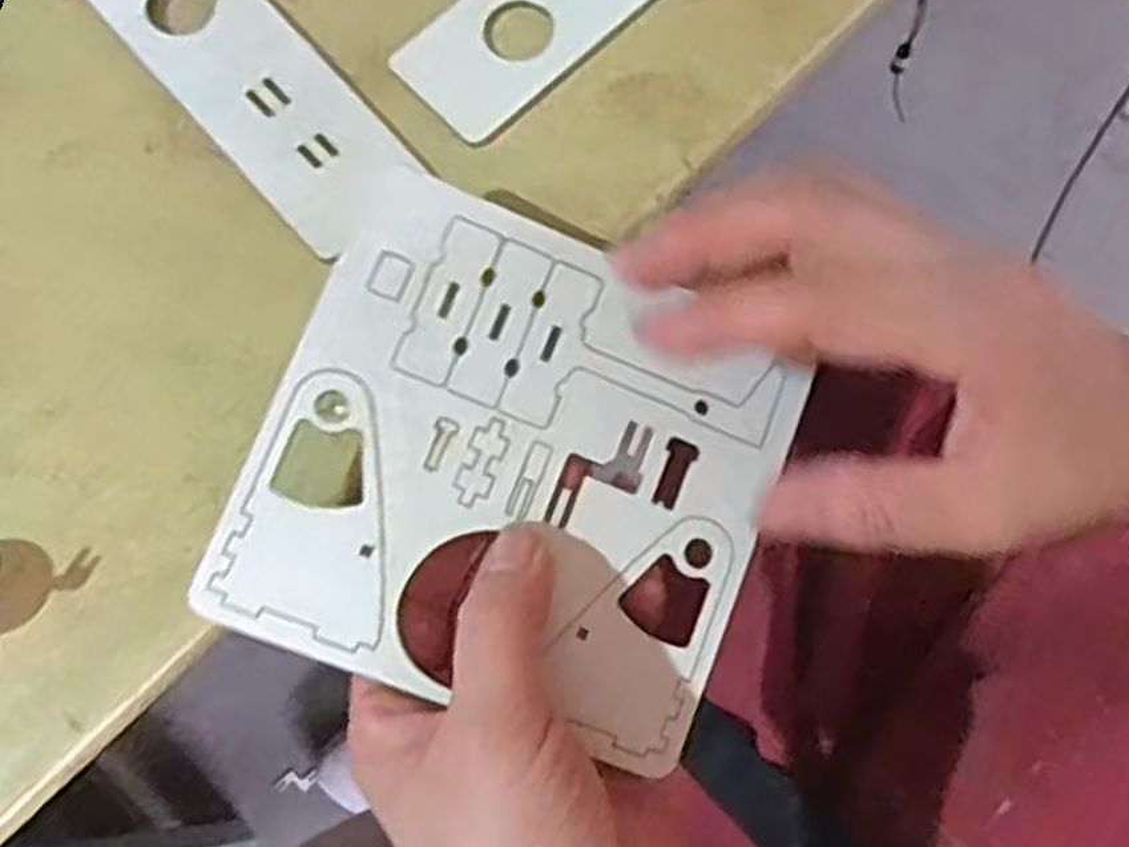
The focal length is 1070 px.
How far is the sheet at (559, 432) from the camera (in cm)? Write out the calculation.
Endpoints: (276, 389), (745, 578)
Actual size ≈ 14.8 cm
Size in the image = √((745 − 276)² + (578 − 389)²) = 506 px
Distance = focal length × actual size / size in the image = 1070 × 14.8 / 506 = 31.3 cm
